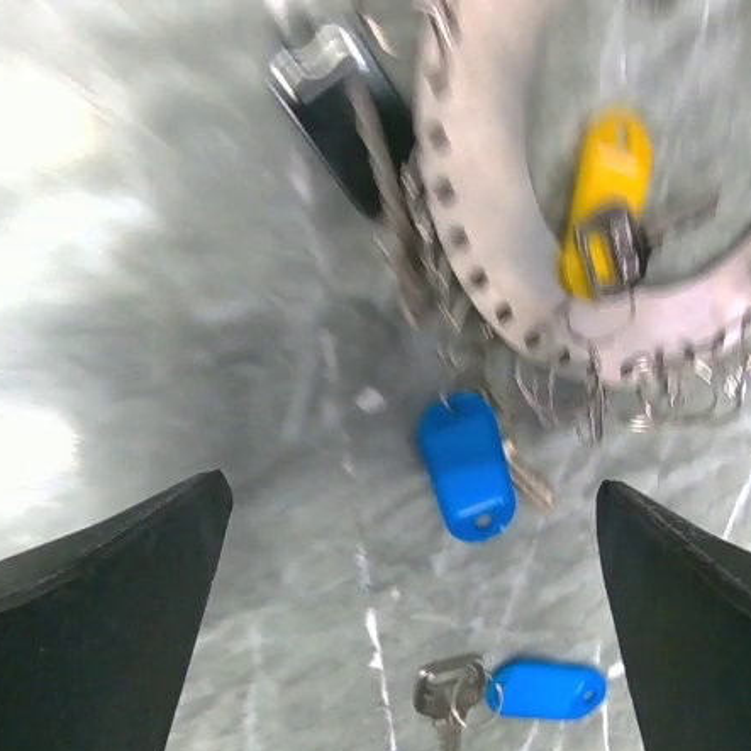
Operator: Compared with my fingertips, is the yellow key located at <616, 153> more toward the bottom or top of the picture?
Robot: The yellow key located at <616, 153> is closer to the top edge than the fingertips.
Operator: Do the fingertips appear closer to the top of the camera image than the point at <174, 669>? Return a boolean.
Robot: True.
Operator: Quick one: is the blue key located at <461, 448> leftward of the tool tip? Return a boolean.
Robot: False
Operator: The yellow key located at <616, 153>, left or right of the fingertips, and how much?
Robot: The lateral shift required before the jaws line up with the yellow key located at <616, 153> is 5 centimeters right.
